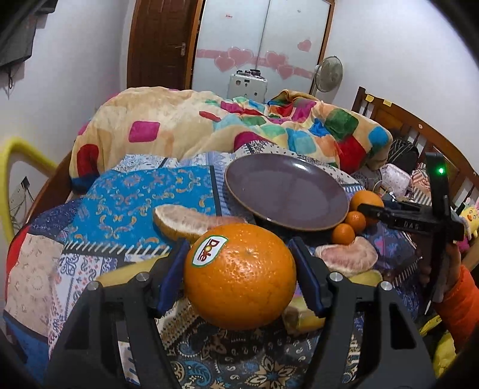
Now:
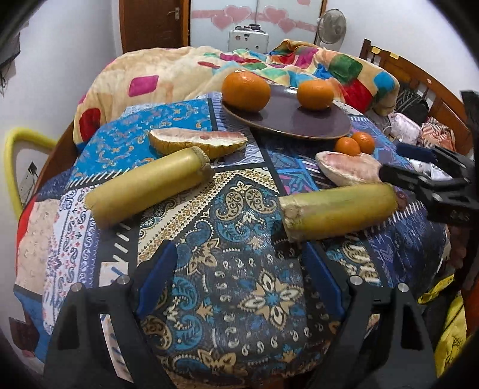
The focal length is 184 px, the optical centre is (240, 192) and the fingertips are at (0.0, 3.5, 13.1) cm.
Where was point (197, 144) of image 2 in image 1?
[205, 238]
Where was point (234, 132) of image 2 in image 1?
[237, 216]
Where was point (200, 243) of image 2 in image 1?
[210, 334]
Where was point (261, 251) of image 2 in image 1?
[263, 340]
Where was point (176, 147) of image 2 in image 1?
[183, 236]
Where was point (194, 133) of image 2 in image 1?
[200, 222]
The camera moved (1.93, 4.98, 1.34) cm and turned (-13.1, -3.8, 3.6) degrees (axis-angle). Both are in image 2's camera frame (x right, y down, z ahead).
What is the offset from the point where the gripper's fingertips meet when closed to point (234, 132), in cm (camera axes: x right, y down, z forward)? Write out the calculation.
Same point in image 1: (237, 216)
Lens distortion: small
Corrected for the turn = (237, 216) rotated by (13.1, 3.8, -3.6) degrees = (249, 174)
Disparity in y = 174 − 132 = 42 px
Pixels from centre = 174 − 192 = -18 px
Depth = (focal length × move down − pixels from centre × move ahead) ÷ disparity = (184 × 4.98 − (-18) × 1.34) ÷ 42 = (916.32 − (-24.12)) ÷ 42 = 940.44 ÷ 42 = 22.4 cm
Right of the camera ≈ -0.7 cm
Down from the camera ≈ -7.7 cm
From the fingertips = (right, down, depth) − fingertips = (-0.7, -7.7, 22.4) − (0.0, 3.5, 13.1) = (-0.7, -11.2, 9.3) cm
Between the fingers? no
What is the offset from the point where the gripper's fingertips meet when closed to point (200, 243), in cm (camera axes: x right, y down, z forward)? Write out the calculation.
Same point in image 1: (210, 334)
Lens distortion: too large to triangulate
Depth ≈ 12.4 cm
Right of the camera ≈ -2.8 cm
Down from the camera ≈ 3.6 cm
From the fingertips = (right, down, depth) − fingertips = (-2.8, 3.6, 12.4) − (0.0, 3.5, 13.1) = (-2.8, 0.1, -0.7) cm
Between the fingers? maybe
